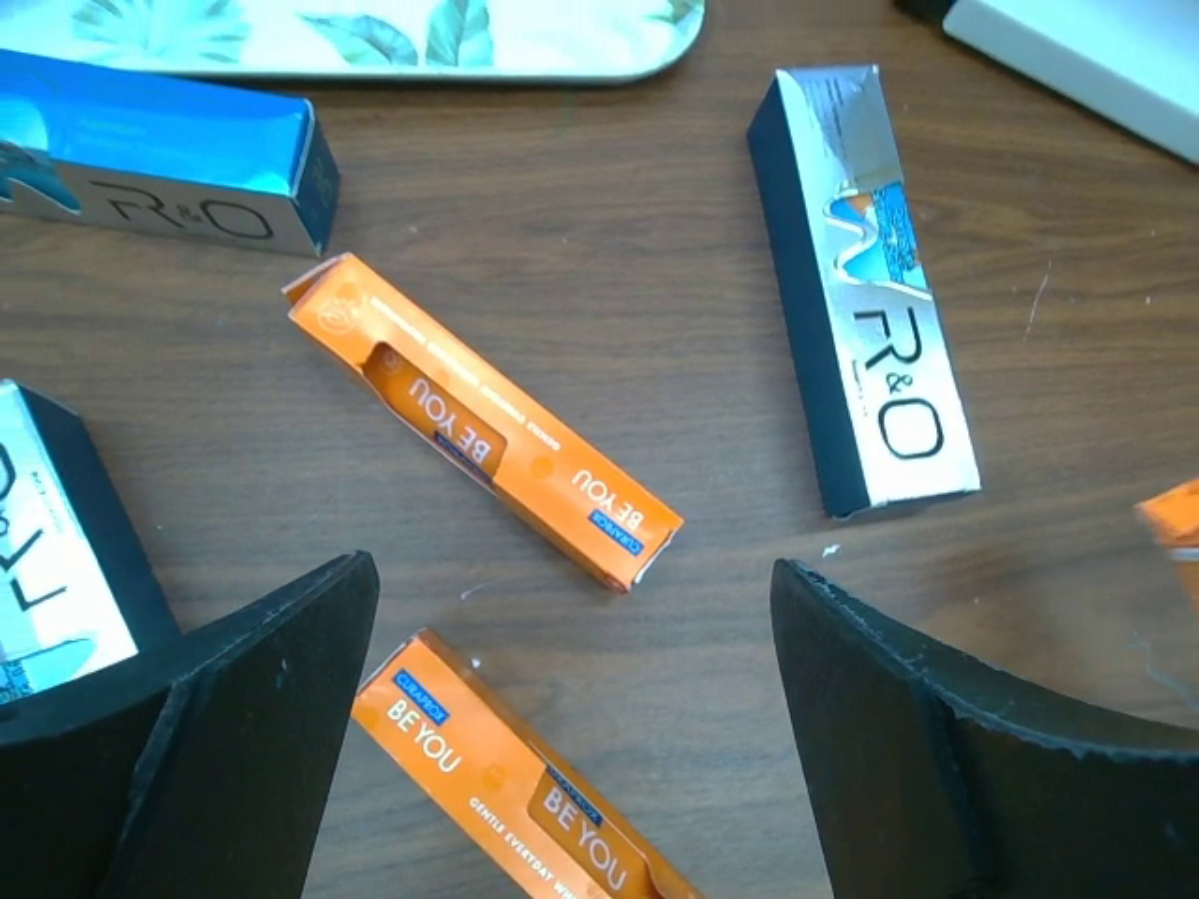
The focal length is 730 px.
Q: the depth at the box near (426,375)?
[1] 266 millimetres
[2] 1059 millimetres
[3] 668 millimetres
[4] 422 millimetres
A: [1]
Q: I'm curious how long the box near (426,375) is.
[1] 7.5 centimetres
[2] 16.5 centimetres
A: [2]
